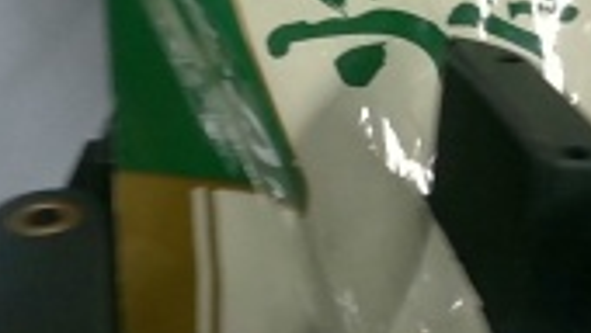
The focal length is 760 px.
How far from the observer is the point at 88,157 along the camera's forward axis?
0.292ft

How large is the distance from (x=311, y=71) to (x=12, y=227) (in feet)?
0.141

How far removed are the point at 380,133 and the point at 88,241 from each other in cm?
4.3

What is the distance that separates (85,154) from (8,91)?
17 mm

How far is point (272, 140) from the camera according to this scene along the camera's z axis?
0.096m

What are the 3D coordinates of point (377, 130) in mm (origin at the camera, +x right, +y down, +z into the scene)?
(11, -5, 101)

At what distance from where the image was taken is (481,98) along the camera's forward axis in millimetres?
90

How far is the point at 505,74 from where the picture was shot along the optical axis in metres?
0.094

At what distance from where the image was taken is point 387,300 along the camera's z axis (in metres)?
0.096

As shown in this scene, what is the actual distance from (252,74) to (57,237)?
34mm

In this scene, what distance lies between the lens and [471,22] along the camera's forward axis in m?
0.108

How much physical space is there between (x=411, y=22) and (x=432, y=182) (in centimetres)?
2.2

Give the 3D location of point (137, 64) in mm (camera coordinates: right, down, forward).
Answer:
(-19, -12, 91)

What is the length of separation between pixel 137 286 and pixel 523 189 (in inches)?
1.68

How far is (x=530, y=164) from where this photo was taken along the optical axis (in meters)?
0.078

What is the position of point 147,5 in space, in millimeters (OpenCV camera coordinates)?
(-19, -20, 94)

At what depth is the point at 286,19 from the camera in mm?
99

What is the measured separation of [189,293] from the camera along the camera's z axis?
0.085 meters
